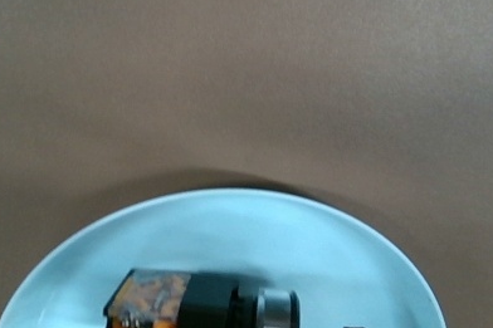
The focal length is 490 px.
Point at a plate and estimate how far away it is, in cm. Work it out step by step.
Location: (293, 243)
Edges: (0, 319), (443, 319)
Size in the image = 443 - 0 = 443 px
Actual size ~ 16.5 cm
Depth = focal length * actual size / size in the image = 490 * 16.5 / 443 = 18.3 cm
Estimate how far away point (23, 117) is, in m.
0.17
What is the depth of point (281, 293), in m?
0.18
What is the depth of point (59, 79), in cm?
16.6
